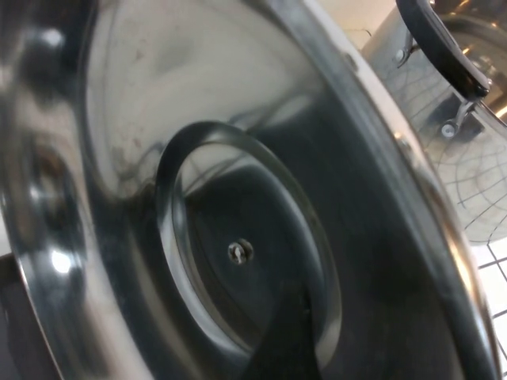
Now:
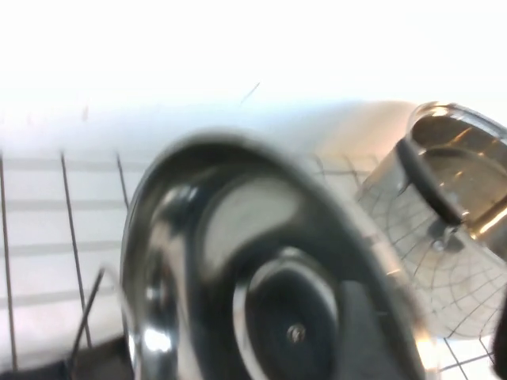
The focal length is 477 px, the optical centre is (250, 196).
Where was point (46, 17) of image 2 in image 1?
out of view
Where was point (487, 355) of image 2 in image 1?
[495, 262]
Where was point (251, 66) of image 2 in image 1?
out of view
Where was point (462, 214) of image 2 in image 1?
[485, 82]
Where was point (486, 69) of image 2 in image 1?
out of view
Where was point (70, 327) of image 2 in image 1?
out of view
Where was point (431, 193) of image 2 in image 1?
[444, 56]
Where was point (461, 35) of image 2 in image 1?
out of view
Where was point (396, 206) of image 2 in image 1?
[394, 83]
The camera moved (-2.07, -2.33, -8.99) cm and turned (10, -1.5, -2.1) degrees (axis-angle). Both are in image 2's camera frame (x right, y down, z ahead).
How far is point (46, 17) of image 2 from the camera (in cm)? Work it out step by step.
In image 1: out of view, so can't triangulate
Estimated depth ≈ 38.6 cm
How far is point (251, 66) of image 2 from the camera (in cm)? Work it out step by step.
In image 1: out of view, so can't triangulate
Estimated depth ≈ 45.4 cm
